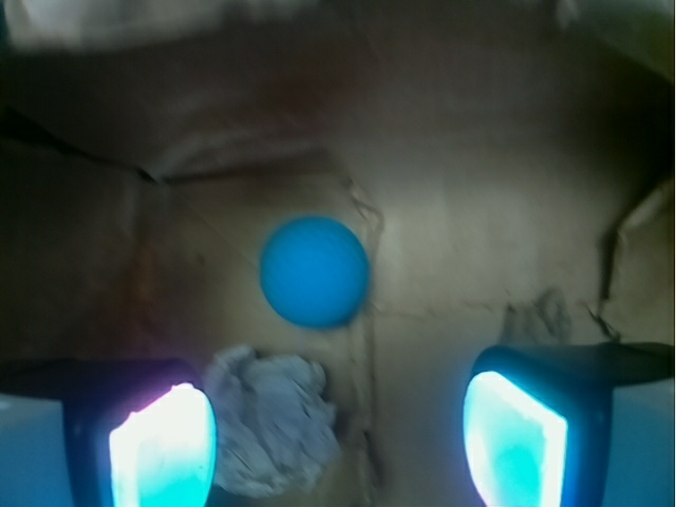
which farther the point at (385,168) vs the crumpled paper wad near (273,423): The point at (385,168).
the blue ball near (315,271) distance from lens: 4.8 inches.
distance camera to the point at (475,348): 5.8 inches.
real distance the crumpled paper wad near (273,423) to the point at (245,208): 3.5 inches.
